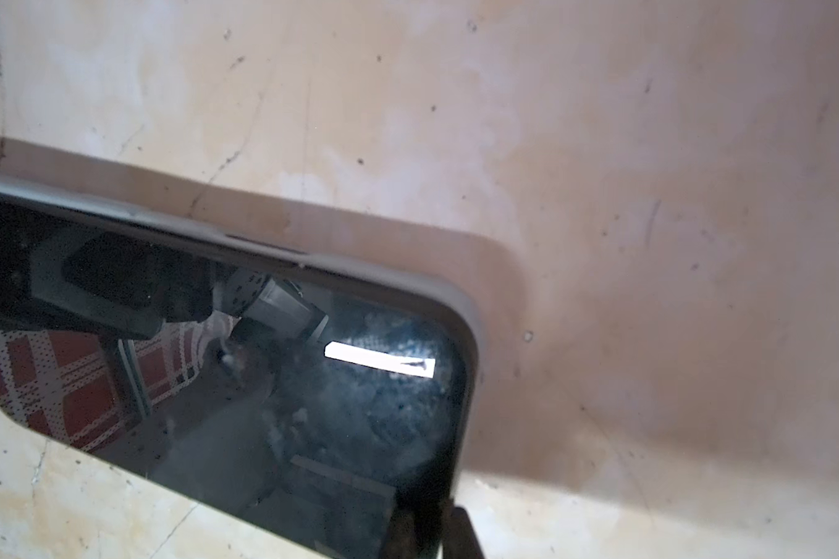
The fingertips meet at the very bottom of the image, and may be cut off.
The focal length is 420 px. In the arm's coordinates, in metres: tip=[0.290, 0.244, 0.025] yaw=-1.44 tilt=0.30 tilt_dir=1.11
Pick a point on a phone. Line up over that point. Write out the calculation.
Phone: at (266, 375)
Spot straight below the gripper: (441, 485)
Offset right in the picture ≈ -0.039 m
Offset up in the picture ≈ 0.033 m
Picture right, in the arm's axes = (cos(yaw), sin(yaw)) = (cos(-1.44), sin(-1.44)) = (0.130, -0.991)
Picture up, in the arm's axes = (-sin(yaw), cos(yaw)) = (0.991, 0.130)
Move = offset right · picture right + offset up · picture up = -0.039 · (0.130, -0.991) + 0.033 · (0.991, 0.130) = (0.028, 0.043) m
New position = tip + move = (0.290, 0.244) + (0.028, 0.043) = (0.318, 0.287) m
Distance to move = √(0.028² + 0.043²) = 0.051 m
Lined up before moving (within 0.02 m)? 0.051 ≥ 0.02, so no
